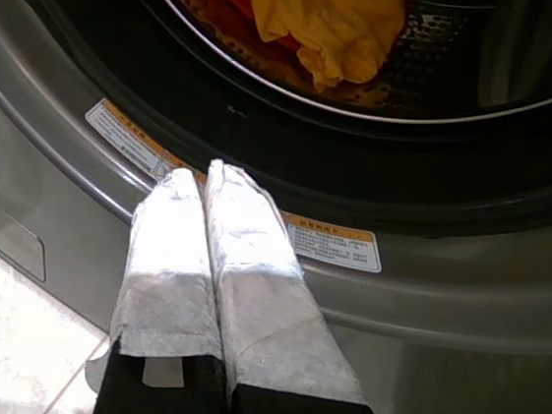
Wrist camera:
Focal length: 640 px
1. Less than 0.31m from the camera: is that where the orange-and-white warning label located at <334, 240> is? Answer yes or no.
no
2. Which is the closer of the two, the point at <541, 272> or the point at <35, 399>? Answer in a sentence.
Between the point at <541, 272> and the point at <35, 399>, the one more in the foreground is the point at <541, 272>.
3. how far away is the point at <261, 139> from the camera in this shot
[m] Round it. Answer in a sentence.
The distance between the camera and the point at <261, 139> comes out to 0.46m.
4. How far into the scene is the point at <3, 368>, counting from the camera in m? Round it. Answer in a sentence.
From where the picture was taken, the point at <3, 368> is about 0.67m away.
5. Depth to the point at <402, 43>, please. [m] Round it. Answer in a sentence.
From the viewpoint of this photo, the point at <402, 43> is 0.69m away.
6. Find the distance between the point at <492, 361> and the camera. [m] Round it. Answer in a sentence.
The scene depth at the point at <492, 361> is 0.46m.
